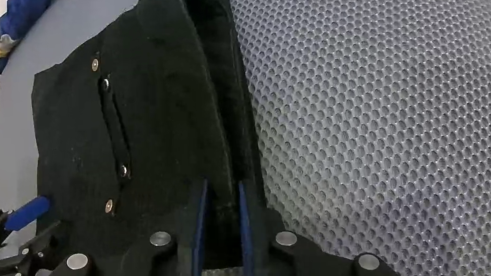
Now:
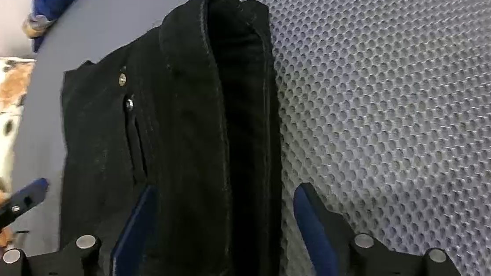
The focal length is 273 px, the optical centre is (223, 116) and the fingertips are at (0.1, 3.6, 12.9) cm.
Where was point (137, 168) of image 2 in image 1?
[118, 147]
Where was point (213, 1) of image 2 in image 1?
out of view
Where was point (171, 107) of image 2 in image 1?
[153, 75]
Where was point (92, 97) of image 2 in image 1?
[65, 90]
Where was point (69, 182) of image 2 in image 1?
[43, 186]
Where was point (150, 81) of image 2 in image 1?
[128, 56]
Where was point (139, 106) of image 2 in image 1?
[117, 84]
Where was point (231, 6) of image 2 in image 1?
out of view
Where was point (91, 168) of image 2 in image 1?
[67, 166]
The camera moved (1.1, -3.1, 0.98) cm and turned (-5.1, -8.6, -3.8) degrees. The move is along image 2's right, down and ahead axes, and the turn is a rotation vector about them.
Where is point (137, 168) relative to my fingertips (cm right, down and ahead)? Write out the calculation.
Same point in image 1: (118, 147)
Lens distortion: small
With the camera's turn undone = (118, 147) rotated by (5.1, 8.6, 3.8) degrees = (162, 116)
Disparity in y = 116 − 168 = -52 px
Pixels from centre = 116 − 116 = 0 px
Depth = (focal length × move down − pixels from centre × move ahead) / disparity = (273 × (-3.1) − 0 × 0.98) / (-52) = (-846.3 − 0) / (-52) = -846.3 / (-52) = 16.3 cm
Right of the camera ≈ -5.4 cm
Down from the camera ≈ 3.3 cm
From the fingertips = (right, down, depth) − fingertips = (-5.4, 3.3, 16.3) − (0.1, 3.6, 12.9) = (-5.5, -0.3, 3.4) cm
Would closing now pinch that exact spot? no
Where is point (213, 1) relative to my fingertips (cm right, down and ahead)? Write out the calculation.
Same point in image 1: out of view, so can't triangulate
Depth ≈ 13.4 cm
Right of the camera ≈ -0.5 cm
Down from the camera ≈ -6.0 cm
From the fingertips = (right, down, depth) − fingertips = (-0.5, -6.0, 13.4) − (0.1, 3.6, 12.9) = (-0.6, -9.6, 0.5) cm
Would closing now pinch that exact spot? no
